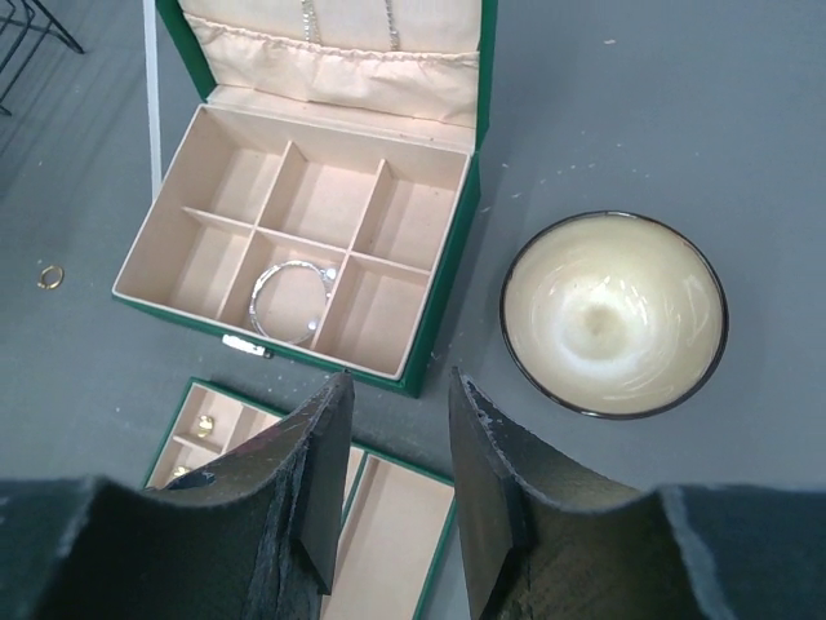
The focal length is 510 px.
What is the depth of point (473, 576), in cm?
9.6
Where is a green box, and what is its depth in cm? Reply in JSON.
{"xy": [356, 190], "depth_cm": 41.9}
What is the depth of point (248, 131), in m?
0.41
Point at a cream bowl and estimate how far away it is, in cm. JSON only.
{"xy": [614, 310], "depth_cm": 35.1}
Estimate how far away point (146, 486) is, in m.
0.36
